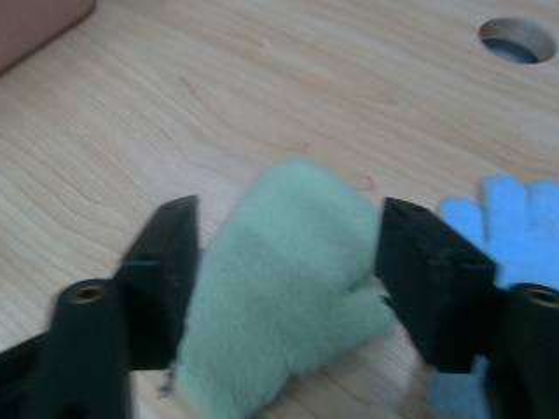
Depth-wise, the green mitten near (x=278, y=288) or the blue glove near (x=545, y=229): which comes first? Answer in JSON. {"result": "green mitten"}
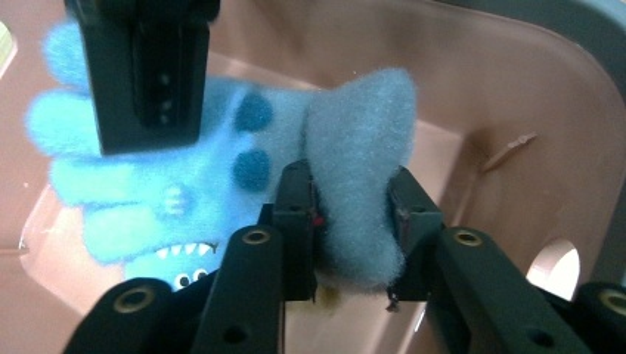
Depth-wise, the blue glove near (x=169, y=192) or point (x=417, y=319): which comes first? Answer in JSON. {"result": "blue glove near (x=169, y=192)"}
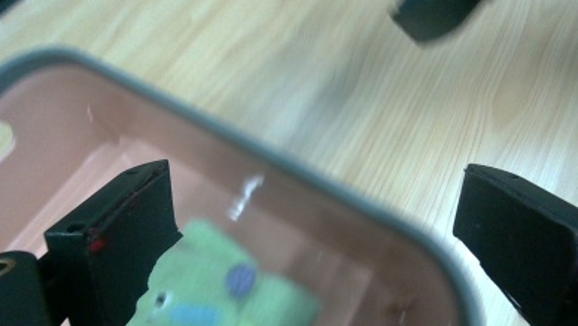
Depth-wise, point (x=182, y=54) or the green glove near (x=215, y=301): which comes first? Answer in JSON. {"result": "green glove near (x=215, y=301)"}
